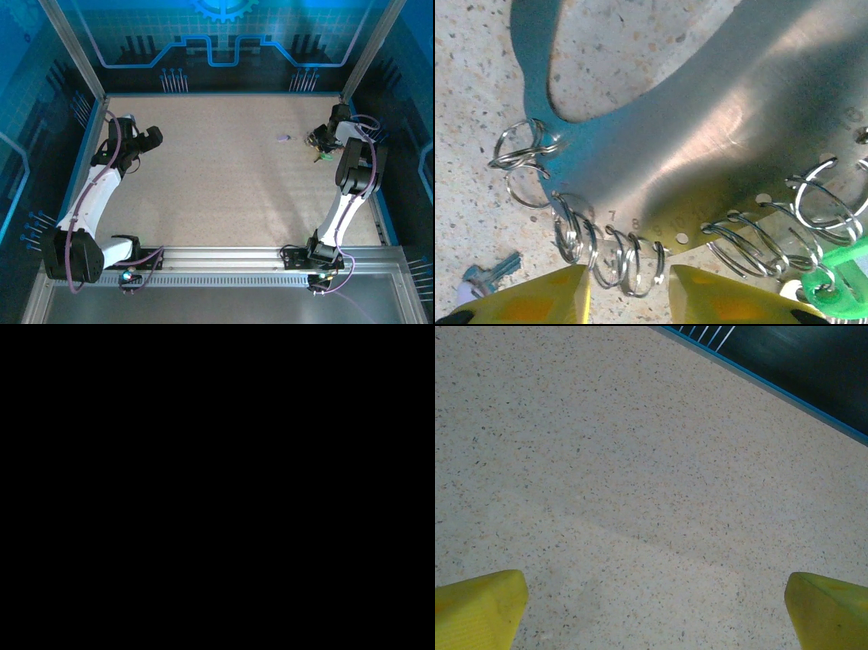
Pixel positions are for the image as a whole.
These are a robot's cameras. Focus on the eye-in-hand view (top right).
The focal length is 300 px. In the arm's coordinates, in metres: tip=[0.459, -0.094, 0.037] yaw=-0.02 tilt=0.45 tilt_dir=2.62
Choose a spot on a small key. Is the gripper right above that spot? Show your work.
Small key: pixel (494, 271)
Spot straight below the gripper: (652, 244)
Offset right in the picture ≈ -0.086 m
Offset up in the picture ≈ -0.034 m
Picture right, in the arm's axes = (cos(yaw), sin(yaw)) = (cos(-0.02), sin(-0.02)) = (1.000, -0.020)
Picture up, in the arm's axes = (-sin(yaw), cos(yaw)) = (0.020, 1.000)
Move = offset right × picture right + offset up × picture up = -0.086 × (1.000, -0.020) + (-0.034) × (0.020, 1.000) = (-0.087, -0.032) m
New position = tip + move = (0.459, -0.094) + (-0.087, -0.032) = (0.372, -0.126) m
Length of the move = √((-0.087)² + (-0.032)²) = 0.093 m
Lined up (within 0.02 m)? 0.093 ≥ 0.02, so no
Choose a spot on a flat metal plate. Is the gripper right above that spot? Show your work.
Flat metal plate: pixel (722, 119)
Spot straight below the gripper: (652, 244)
Offset right in the picture ≈ 0.023 m
Offset up in the picture ≈ 0.047 m
Picture right, in the arm's axes = (cos(yaw), sin(yaw)) = (cos(-0.02), sin(-0.02)) = (1.000, -0.020)
Picture up, in the arm's axes = (-sin(yaw), cos(yaw)) = (0.020, 1.000)
Move = offset right × picture right + offset up × picture up = 0.023 × (1.000, -0.020) + 0.047 × (0.020, 1.000) = (0.024, 0.047) m
New position = tip + move = (0.459, -0.094) + (0.024, 0.047) = (0.483, -0.047) m
Length of the move = √(0.024² + 0.047²) = 0.053 m
Lined up (within 0.02 m)? 0.053 ≥ 0.02, so no
